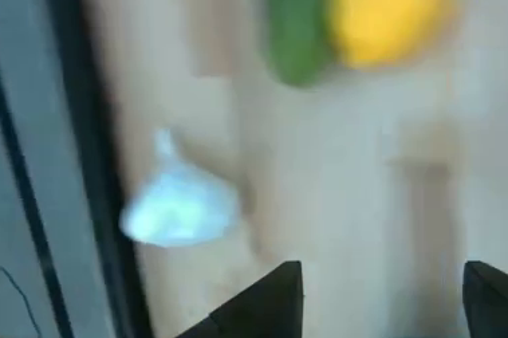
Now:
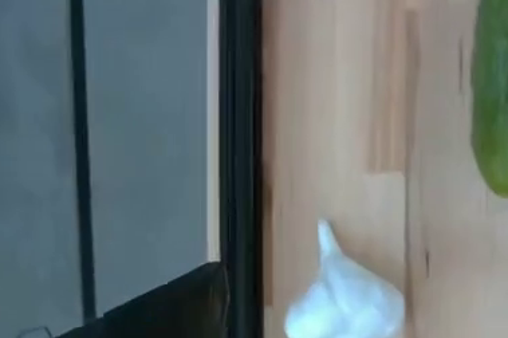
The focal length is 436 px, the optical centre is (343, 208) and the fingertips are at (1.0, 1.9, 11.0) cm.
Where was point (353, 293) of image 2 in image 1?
[178, 190]
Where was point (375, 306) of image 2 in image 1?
[200, 198]
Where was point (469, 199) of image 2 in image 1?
[280, 93]
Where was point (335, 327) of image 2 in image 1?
[167, 221]
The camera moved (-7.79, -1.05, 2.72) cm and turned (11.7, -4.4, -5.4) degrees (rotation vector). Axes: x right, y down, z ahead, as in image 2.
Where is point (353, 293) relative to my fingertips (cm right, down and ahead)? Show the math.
In image 1: (178, 190)
Lens distortion: small
Corrected for the turn = (178, 190) rotated by (-11.7, 4.4, 5.4) degrees = (212, 265)
Shift in x = 212 - 353 = -141 px
Pixels from centre = 212 - 343 = -131 px
Depth = (focal length * move right - pixels from centre * move ahead) / shift = (436 * (-7.79) - (-131) * 2.72) / (-141) = (-3396.44 - (-356.32)) / (-141) = -3040.12 / (-141) = 21.6 cm
Right of the camera = (x - centre x) * depth / focal length = (353 - 343) * 21.6 / 436 = 0.5 cm
Down from the camera = (y - centre y) * depth / focal length = (293 - 208) * 21.6 / 436 = 4.2 cm
Offset = (right, down, depth) - fingertips = (0.5, 4.2, 21.6) - (1.0, 1.9, 11.0) = (-0.5, 2.3, 10.6) cm
Between the fingers? no
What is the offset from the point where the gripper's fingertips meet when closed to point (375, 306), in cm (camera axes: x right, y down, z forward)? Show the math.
In image 1: (200, 198)
Lens distortion: small
Corrected for the turn = (200, 198) rotated by (-11.7, 4.4, 5.4) degrees = (232, 275)
Shift in x = 232 - 375 = -143 px
Pixels from centre = 232 - 343 = -111 px
Depth = (focal length * move right - pixels from centre * move ahead) / shift = (436 * (-7.79) - (-111) * 2.72) / (-143) = (-3396.44 - (-301.92)) / (-143) = -3094.52 / (-143) = 21.6 cm
Right of the camera = (x - centre x) * depth / focal length = (375 - 343) * 21.6 / 436 = 1.6 cm
Down from the camera = (y - centre y) * depth / focal length = (306 - 208) * 21.6 / 436 = 4.9 cm
Offset = (right, down, depth) - fingertips = (1.6, 4.9, 21.6) - (1.0, 1.9, 11.0) = (0.6, 3.0, 10.6) cm
Between the fingers? no
